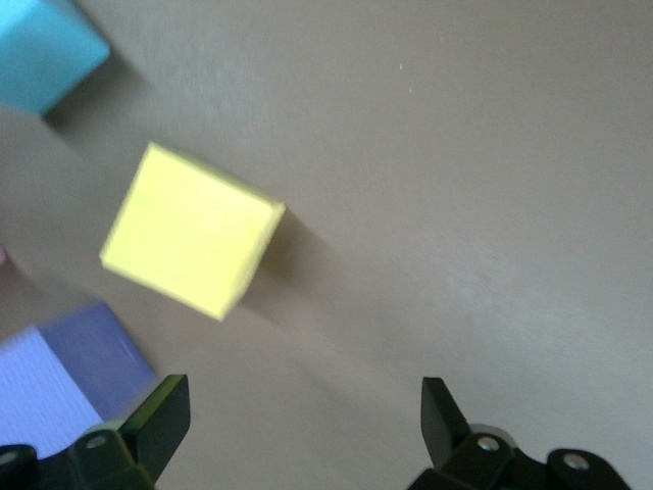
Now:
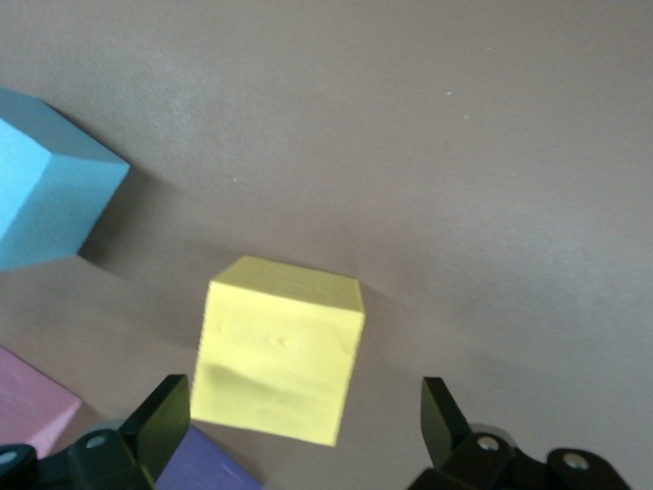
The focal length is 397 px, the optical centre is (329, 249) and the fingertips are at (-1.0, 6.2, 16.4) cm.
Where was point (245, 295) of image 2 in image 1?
[177, 164]
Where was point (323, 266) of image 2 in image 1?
[259, 185]
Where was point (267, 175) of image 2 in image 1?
[231, 93]
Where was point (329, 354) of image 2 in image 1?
[237, 233]
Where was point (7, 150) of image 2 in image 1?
out of view
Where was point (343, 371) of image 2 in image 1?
[246, 250]
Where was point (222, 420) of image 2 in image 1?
[127, 268]
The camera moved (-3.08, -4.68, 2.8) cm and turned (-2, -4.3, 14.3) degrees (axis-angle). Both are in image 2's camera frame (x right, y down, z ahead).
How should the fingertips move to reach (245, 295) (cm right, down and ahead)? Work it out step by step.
Same point in image 1: (177, 164)
Lens distortion: small
Corrected for the turn = (177, 164) rotated by (2, 4.3, -14.3) degrees = (192, 188)
Parallax in y = 188 - 295 = -107 px
Pixels from centre = 188 - 249 = -61 px
Depth = (focal length * move down - pixels from centre * move ahead) / parallax = (397 * (-4.68) - (-61) * 2.8) / (-107) = (-1857.96 - (-170.8)) / (-107) = -1687.16 / (-107) = 15.8 cm
Right of the camera = (x - centre x) * depth / focal length = (245 - 329) * 15.8 / 397 = -3.3 cm
Down from the camera = (y - centre y) * depth / focal length = (295 - 249) * 15.8 / 397 = 1.8 cm
From the fingertips = (right, down, depth) - fingertips = (-3.3, 1.8, 15.8) - (-1.0, 6.2, 16.4) = (-2.3, -4.4, -0.6) cm
Between the fingers? no
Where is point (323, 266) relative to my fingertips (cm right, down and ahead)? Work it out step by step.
Same point in image 1: (259, 185)
Lens distortion: small
Corrected for the turn = (259, 185) rotated by (2, 4.3, -14.3) degrees = (274, 187)
Parallax in y = 187 - 266 = -79 px
Pixels from centre = 187 - 249 = -62 px
Depth = (focal length * move down - pixels from centre * move ahead) / parallax = (397 * (-4.68) - (-62) * 2.8) / (-79) = (-1857.96 - (-173.6)) / (-79) = -1684.36 / (-79) = 21.3 cm
Right of the camera = (x - centre x) * depth / focal length = (323 - 329) * 21.3 / 397 = -0.3 cm
Down from the camera = (y - centre y) * depth / focal length = (266 - 249) * 21.3 / 397 = 0.9 cm
From the fingertips = (right, down, depth) - fingertips = (-0.3, 0.9, 21.3) - (-1.0, 6.2, 16.4) = (0.7, -5.3, 4.9) cm
Between the fingers? no
